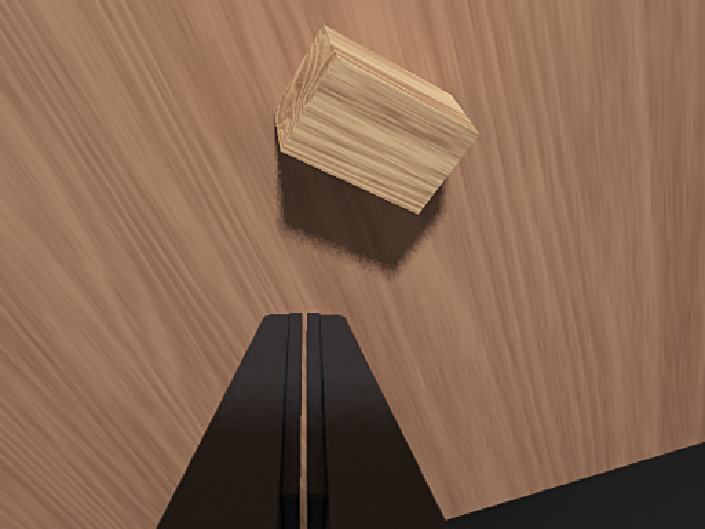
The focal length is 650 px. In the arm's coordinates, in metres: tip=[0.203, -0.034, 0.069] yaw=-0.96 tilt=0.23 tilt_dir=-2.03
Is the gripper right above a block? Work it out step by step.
Block: pixel (371, 121)
Going straight down, the gripper lands at: (259, 40)
Error right in the image ~ 0.032 m
Error up in the image ~ -0.017 m
Image right, in the arm's axes = (cos(yaw), sin(yaw)) = (cos(-0.96), sin(-0.96)) = (0.574, -0.819)
Image up, in the arm's axes = (-sin(yaw), cos(yaw)) = (0.819, 0.574)
Move = error right * image right + error up * image up = 0.032 * (0.574, -0.819) + (-0.017) * (0.819, 0.574) = (0.004, -0.036) m
Goal = tip + move = (0.203, -0.034) + (0.004, -0.036) = (0.207, -0.070) m
Distance to move = sqrt(0.004**2 + (-0.036)**2) = 0.036 m
Lined up (within 0.02 m)? 0.036 >= 0.02, so no
